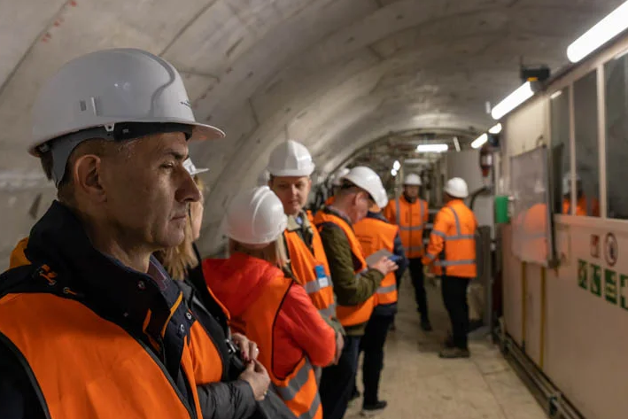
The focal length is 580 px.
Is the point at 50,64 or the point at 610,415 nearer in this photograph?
the point at 50,64

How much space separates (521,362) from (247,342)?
4715mm

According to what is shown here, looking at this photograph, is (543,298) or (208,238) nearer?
(543,298)

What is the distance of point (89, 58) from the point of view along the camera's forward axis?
4.06 feet

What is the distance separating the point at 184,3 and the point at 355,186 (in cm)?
175

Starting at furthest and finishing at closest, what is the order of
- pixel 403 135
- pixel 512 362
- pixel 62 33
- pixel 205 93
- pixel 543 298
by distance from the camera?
pixel 403 135 > pixel 512 362 > pixel 543 298 > pixel 205 93 > pixel 62 33

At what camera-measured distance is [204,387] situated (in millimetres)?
1585

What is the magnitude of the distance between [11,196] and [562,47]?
20.9 ft

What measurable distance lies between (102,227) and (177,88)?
0.36 m

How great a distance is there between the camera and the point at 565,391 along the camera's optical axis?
472 cm

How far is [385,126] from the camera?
13.2m

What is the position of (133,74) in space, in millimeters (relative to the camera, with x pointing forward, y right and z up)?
(1238, -397, 296)

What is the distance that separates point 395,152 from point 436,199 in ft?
12.9

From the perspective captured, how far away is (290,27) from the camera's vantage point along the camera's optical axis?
179 inches

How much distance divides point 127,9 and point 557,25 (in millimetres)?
5060

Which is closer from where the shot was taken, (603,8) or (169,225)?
(169,225)

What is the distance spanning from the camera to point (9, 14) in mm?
2041

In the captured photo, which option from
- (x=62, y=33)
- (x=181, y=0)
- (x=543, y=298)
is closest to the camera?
(x=62, y=33)

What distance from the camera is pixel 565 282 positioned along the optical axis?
4663mm

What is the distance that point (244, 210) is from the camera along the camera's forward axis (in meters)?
2.62

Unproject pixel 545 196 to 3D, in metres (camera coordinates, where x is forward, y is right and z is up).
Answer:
(4.90, 1.88, 0.11)

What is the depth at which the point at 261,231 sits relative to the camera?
259 centimetres

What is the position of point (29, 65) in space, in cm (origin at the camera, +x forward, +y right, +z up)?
(232, -119, 60)
